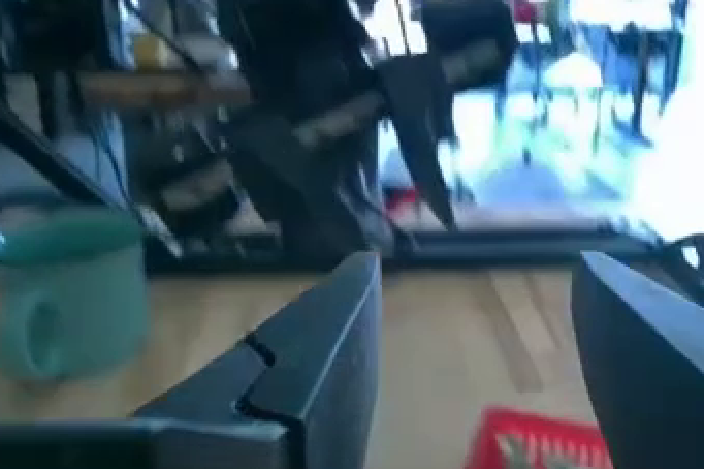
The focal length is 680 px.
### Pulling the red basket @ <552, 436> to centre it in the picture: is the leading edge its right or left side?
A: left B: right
A: left

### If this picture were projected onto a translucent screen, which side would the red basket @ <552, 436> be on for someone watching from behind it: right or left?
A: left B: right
A: left

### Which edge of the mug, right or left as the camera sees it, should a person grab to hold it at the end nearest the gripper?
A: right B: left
A: right

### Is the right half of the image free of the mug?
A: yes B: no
A: yes

